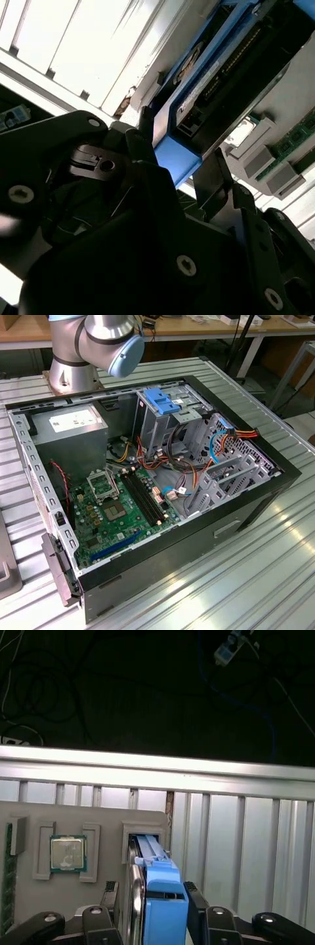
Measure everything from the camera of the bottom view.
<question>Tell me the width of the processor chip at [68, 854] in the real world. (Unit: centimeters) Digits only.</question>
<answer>3.7</answer>
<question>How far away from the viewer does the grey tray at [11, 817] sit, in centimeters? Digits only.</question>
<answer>25.0</answer>
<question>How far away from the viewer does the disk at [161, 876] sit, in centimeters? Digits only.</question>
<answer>12.8</answer>
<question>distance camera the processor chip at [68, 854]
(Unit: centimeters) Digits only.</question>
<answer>26.0</answer>
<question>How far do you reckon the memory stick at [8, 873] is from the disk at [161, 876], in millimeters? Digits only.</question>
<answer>189</answer>
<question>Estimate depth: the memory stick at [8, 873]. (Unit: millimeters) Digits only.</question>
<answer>252</answer>
